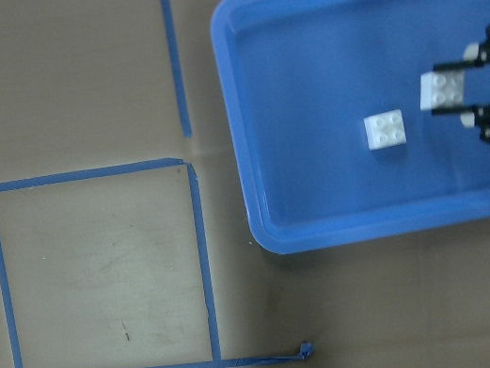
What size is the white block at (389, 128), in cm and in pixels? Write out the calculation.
Actual size ≈ 3.6 cm
Edges: (367, 133), (402, 126)
Size in pixels = √((402 - 367)² + (133 - 126)²) = 36 px
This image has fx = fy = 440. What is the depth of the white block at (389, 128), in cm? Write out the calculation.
Depth = focal length × actual size / size in pixels = 440 × 3.6 / 36 = 44.0 cm
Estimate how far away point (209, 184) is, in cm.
49.3
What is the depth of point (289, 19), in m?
0.46
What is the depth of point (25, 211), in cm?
51.3
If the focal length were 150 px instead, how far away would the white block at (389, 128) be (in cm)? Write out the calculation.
Depth = focal length × actual size / size in pixels = 150 × 3.6 / 36 = 15.0 cm
